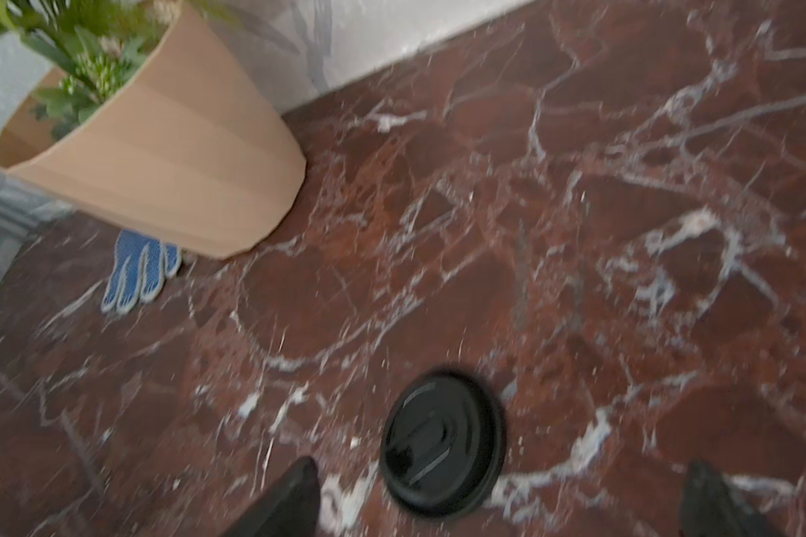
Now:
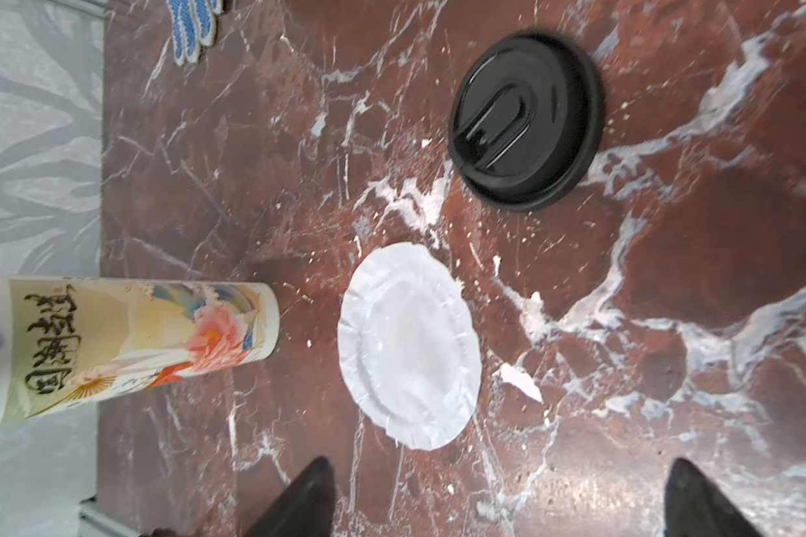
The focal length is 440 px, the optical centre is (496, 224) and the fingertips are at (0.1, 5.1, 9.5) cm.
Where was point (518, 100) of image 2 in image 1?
[442, 427]
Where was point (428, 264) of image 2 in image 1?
out of view
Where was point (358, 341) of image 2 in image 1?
out of view
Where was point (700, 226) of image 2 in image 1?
out of view
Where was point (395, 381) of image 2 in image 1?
out of view
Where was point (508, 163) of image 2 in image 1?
[429, 483]
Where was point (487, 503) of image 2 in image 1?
out of view
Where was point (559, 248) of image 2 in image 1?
out of view
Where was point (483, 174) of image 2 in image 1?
[407, 488]
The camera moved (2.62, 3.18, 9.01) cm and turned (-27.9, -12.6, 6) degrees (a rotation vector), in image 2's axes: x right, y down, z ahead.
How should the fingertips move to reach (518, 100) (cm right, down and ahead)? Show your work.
In image 1: (442, 427)
Lens distortion: small, but non-square pixels can throw off triangulation
Depth by eye ≈ 21.8 cm
Right of the camera ≈ 1.1 cm
Down from the camera ≈ -5.7 cm
From the fingertips = (right, down, depth) - fingertips = (1.1, -5.7, 21.8) - (0.1, 5.1, 9.5) = (1.0, -10.8, 12.3) cm
Between the fingers? no
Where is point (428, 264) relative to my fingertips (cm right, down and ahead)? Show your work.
In image 1: out of view, so can't triangulate
Depth by eye ≈ 26.1 cm
Right of the camera ≈ -4.0 cm
Down from the camera ≈ 2.2 cm
From the fingertips = (right, down, depth) - fingertips = (-4.0, 2.2, 26.1) - (0.1, 5.1, 9.5) = (-4.1, -2.9, 16.6) cm
Between the fingers? no
